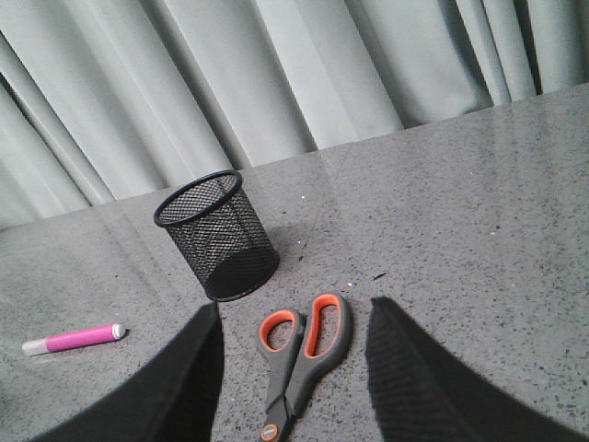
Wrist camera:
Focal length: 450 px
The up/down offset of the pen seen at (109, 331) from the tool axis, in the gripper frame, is 194 mm down.
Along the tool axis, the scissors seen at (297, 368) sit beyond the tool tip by 154 mm.
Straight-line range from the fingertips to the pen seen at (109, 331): 384 mm.
